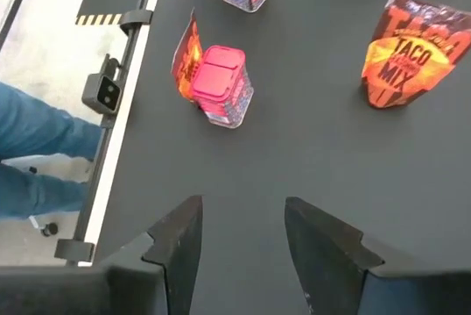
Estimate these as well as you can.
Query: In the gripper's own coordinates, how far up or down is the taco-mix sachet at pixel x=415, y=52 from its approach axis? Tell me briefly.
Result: Move the gripper 2.2 inches up.
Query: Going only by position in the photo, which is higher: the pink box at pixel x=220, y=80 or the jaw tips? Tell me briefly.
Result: The pink box at pixel x=220, y=80 is higher in the photo.
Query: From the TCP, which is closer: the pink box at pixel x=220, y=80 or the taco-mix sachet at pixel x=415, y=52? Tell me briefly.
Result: The answer is the pink box.
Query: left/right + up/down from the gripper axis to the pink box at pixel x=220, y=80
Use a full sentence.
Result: It's 0.4 inches left and 1.0 inches up in the gripper's frame.
